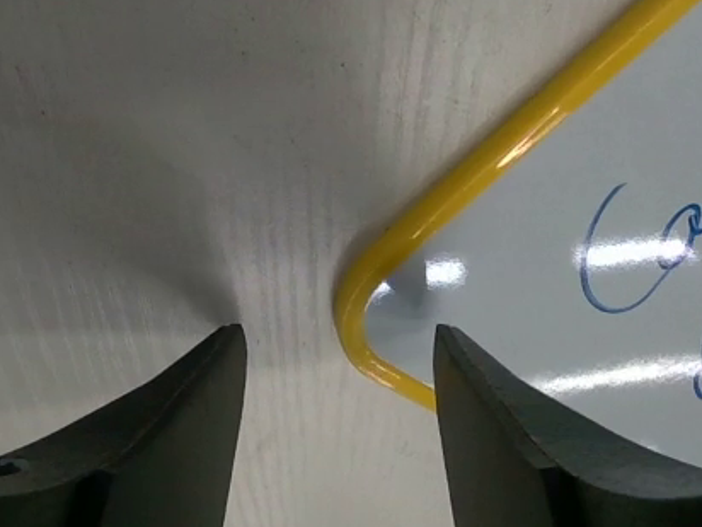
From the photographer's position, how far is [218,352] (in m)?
0.120

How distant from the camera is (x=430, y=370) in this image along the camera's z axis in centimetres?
17.5

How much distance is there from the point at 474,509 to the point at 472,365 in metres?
0.023

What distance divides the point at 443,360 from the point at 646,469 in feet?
0.212

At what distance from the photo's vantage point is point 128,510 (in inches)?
2.71

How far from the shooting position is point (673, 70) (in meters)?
0.131

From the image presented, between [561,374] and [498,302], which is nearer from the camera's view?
[498,302]

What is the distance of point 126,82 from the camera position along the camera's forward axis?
10.9cm

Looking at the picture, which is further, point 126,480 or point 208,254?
point 208,254

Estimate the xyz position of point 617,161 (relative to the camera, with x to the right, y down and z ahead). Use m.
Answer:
(0.058, -0.022, 0.143)

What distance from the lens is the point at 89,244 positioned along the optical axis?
0.421 feet

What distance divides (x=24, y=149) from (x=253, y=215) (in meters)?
0.044

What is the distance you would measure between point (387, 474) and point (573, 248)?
3.73 inches

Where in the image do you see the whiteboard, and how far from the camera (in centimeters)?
(682,183), 15.1 centimeters

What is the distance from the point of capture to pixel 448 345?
128 mm

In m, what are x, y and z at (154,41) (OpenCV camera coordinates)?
(-0.033, -0.036, 0.106)

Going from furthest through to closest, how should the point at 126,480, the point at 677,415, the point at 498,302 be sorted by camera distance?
the point at 677,415 > the point at 498,302 > the point at 126,480

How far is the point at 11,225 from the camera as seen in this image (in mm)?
122
